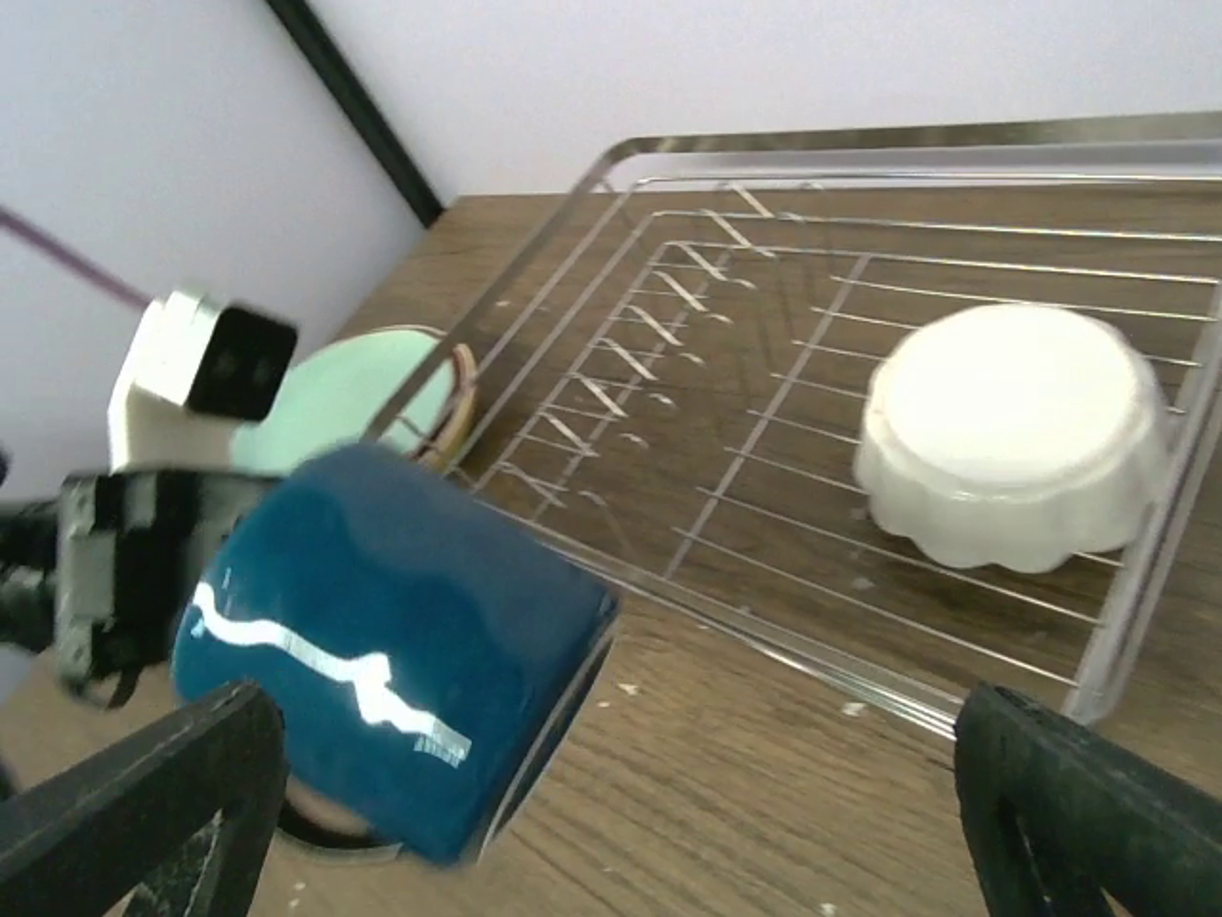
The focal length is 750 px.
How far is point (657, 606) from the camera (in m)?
0.431
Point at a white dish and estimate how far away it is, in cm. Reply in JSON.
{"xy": [1012, 449], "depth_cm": 31.7}
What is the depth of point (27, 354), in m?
0.654
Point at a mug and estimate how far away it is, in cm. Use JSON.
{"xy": [430, 648], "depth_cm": 16.2}
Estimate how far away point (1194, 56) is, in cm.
41.4
